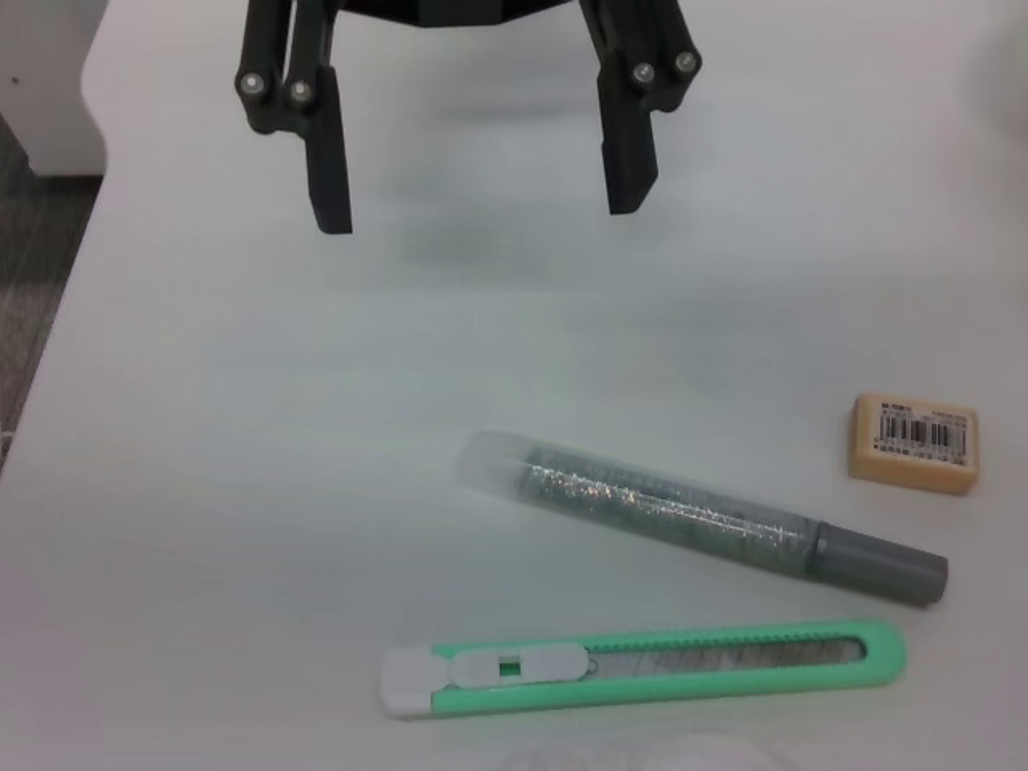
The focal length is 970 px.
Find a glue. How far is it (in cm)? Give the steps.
Location: (691, 518)
Endpoints: (464, 452), (945, 588)
Size in pixels = √((945 − 464)² + (588 − 452)²) = 500 px
True size ≈ 13.2 cm
Distance = focal length × true size ÷ size in pixels = 970 × 13.2 ÷ 500 = 25.6 cm
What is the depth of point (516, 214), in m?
0.337
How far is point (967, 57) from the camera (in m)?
0.373
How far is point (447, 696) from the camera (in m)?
0.237
